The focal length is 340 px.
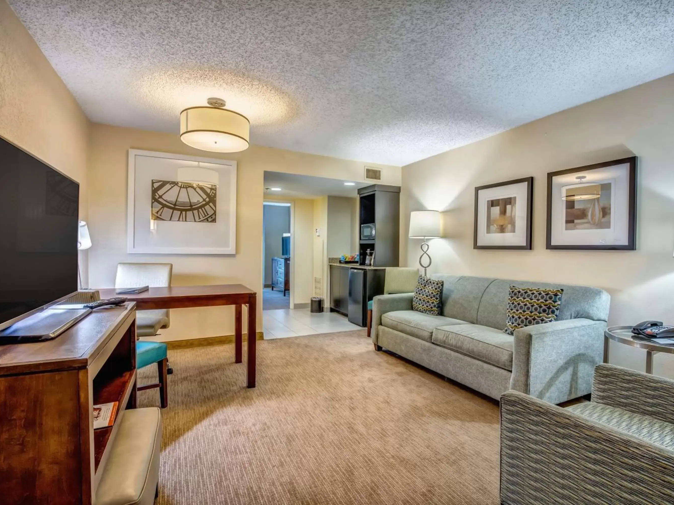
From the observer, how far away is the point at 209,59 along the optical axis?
2.25 meters

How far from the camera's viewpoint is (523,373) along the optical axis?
2.17m

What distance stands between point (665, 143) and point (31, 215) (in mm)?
3600

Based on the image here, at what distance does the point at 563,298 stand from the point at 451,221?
1.72m

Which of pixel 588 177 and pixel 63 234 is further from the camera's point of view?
pixel 588 177

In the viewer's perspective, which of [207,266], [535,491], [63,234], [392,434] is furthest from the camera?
[207,266]

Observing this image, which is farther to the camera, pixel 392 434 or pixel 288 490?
pixel 392 434

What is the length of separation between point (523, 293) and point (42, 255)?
3.03 m

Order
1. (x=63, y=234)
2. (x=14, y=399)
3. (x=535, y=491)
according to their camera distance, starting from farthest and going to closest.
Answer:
(x=63, y=234), (x=535, y=491), (x=14, y=399)

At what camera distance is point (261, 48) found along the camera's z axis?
6.94 ft

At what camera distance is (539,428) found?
1.20m

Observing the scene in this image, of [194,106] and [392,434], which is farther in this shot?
[194,106]

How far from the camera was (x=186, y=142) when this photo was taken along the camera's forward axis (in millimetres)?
2762

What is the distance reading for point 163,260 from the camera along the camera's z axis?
3.85 metres

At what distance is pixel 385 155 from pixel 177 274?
2.99m

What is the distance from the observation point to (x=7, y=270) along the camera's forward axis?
1116mm

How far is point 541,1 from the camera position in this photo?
1.63 metres

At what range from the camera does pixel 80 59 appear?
2302 millimetres

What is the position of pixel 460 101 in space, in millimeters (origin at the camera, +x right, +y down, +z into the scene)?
(1026, -1256, 2789)

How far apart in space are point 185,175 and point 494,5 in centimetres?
335

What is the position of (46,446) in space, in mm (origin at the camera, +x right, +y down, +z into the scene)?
(-699, 467, 850)

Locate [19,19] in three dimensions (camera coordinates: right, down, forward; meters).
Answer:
(-1.70, -1.25, 1.89)

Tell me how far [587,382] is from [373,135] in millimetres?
2961
